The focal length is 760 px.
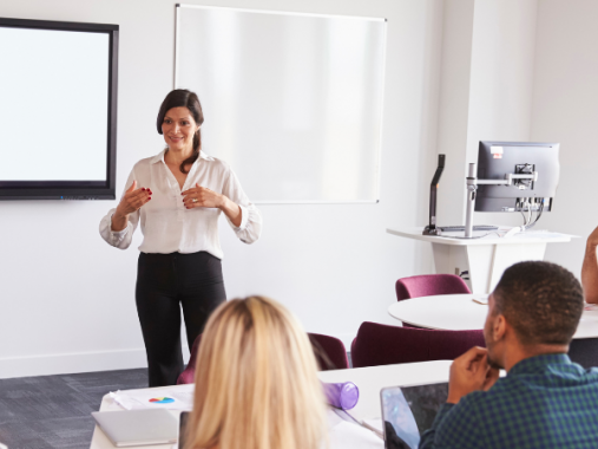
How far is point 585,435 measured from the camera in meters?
1.35

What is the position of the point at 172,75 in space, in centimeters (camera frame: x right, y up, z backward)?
(-76, 90, -458)

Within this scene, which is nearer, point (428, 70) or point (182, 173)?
point (182, 173)

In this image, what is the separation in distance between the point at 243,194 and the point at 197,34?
163 cm

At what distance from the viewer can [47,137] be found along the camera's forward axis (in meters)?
4.28

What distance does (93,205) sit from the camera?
4482mm

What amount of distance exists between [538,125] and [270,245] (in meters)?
2.07

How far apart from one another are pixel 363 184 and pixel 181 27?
1620 millimetres

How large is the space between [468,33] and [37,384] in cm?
352

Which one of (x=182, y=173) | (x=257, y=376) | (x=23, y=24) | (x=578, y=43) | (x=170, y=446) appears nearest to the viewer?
(x=257, y=376)

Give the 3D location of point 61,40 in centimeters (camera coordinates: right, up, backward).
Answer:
(-135, 104, -424)

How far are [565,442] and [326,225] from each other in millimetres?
3844

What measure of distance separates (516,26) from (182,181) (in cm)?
311

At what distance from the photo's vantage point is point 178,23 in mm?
4548

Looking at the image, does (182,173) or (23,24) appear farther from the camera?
(23,24)

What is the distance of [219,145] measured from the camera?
15.6 feet

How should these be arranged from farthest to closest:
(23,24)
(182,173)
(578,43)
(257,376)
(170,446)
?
(578,43) > (23,24) > (182,173) > (170,446) > (257,376)

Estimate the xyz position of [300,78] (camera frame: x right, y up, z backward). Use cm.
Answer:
(0, 94, -494)

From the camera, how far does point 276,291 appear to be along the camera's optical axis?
16.6 feet

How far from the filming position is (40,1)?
166 inches

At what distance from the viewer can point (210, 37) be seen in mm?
4643

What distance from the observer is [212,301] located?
10.3 ft
